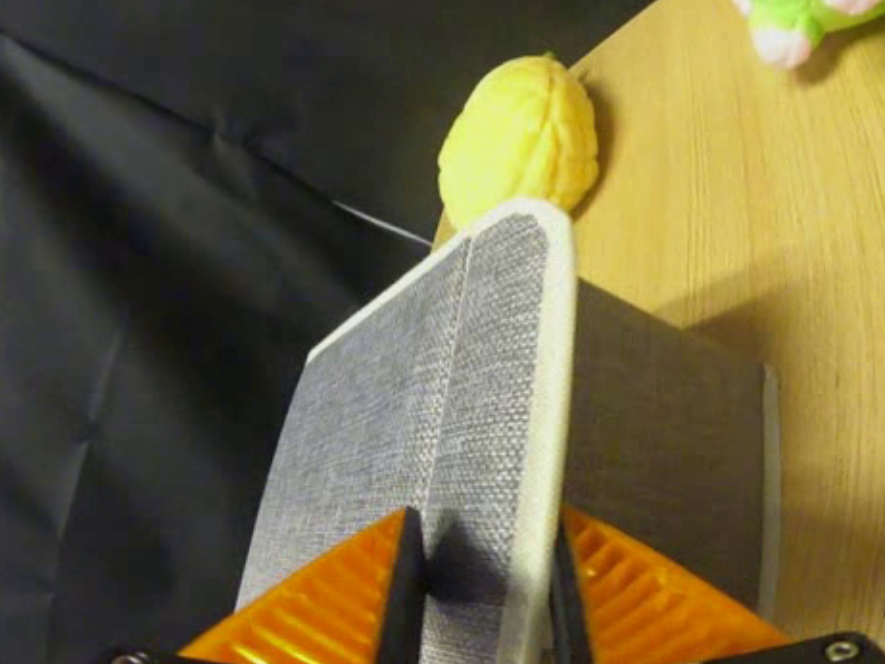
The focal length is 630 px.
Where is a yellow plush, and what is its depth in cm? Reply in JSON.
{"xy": [521, 135], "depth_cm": 47.2}
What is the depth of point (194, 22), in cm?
80.8
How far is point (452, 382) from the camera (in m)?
0.179
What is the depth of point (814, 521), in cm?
21.7
